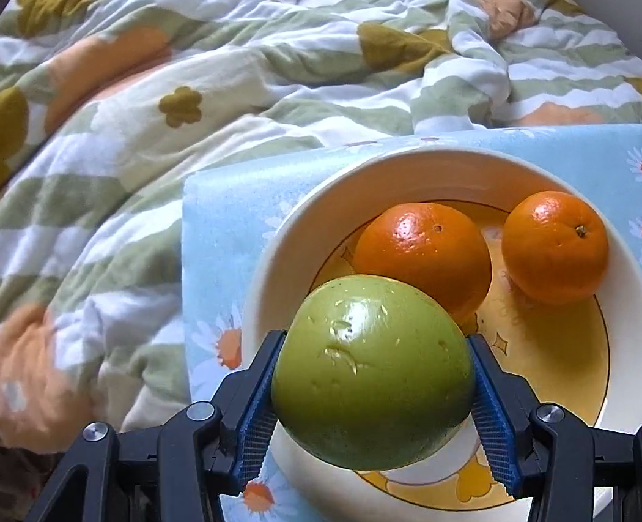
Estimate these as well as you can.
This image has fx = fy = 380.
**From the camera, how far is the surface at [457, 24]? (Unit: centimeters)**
56cm.

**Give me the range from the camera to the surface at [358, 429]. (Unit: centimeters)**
8cm.

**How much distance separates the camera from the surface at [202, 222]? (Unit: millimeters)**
216mm.

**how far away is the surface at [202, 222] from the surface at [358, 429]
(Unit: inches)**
7in.

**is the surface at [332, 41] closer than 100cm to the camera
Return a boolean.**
True

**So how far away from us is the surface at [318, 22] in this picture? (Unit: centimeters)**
56cm.

